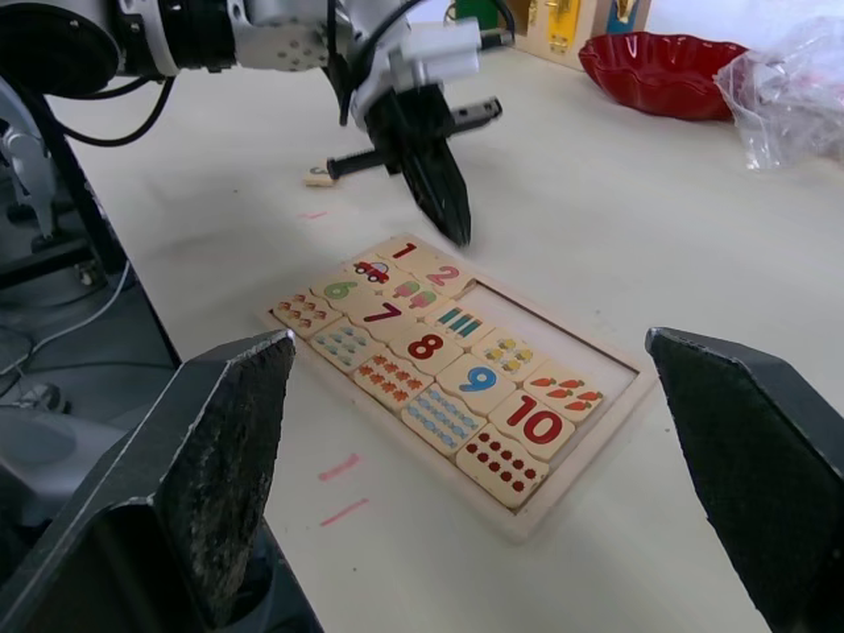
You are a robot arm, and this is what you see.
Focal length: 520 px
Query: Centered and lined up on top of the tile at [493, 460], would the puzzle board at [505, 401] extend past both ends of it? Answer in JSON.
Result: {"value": "yes"}
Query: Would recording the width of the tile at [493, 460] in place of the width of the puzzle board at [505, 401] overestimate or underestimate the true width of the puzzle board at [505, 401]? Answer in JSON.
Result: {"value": "underestimate"}
